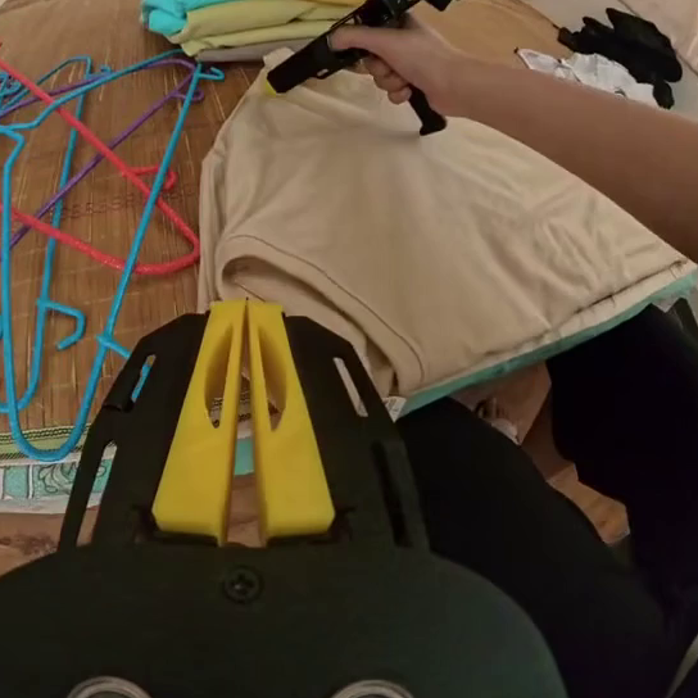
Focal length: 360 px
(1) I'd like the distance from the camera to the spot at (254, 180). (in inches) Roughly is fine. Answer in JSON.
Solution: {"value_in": 10}
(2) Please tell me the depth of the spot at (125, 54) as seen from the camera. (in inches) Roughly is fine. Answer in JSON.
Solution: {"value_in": 12}
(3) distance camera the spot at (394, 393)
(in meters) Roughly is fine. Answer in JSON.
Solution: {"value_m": 0.22}
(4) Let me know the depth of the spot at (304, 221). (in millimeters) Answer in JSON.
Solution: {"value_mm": 235}
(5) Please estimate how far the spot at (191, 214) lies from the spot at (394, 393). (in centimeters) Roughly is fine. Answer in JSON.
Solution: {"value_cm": 19}
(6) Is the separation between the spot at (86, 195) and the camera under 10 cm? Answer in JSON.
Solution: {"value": false}
